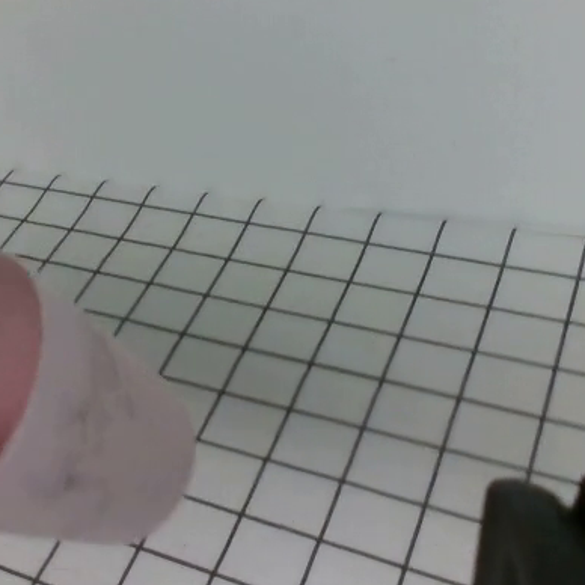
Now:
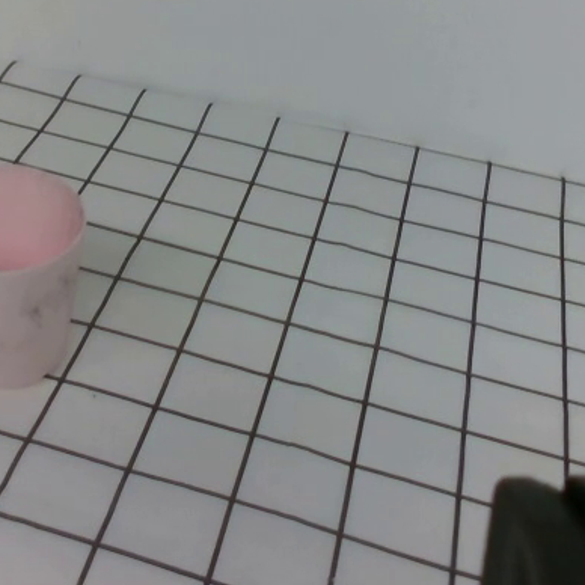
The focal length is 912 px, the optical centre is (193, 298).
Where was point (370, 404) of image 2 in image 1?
out of view
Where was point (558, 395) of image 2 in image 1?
out of view
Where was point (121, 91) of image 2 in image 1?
[419, 227]
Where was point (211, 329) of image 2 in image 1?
hidden
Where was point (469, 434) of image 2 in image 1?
out of view
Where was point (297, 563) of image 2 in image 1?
out of view
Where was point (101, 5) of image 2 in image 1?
[395, 157]
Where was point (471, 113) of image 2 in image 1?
out of view
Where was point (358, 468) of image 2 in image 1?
out of view
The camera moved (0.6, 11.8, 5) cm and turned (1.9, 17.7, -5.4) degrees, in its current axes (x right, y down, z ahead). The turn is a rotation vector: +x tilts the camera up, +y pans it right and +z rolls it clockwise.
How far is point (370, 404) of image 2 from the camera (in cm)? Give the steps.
Same point in image 1: out of view, so can't triangulate
Depth ≈ 44.7 cm
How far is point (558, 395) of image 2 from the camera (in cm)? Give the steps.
Same point in image 1: out of view, so can't triangulate
Depth ≈ 46.5 cm
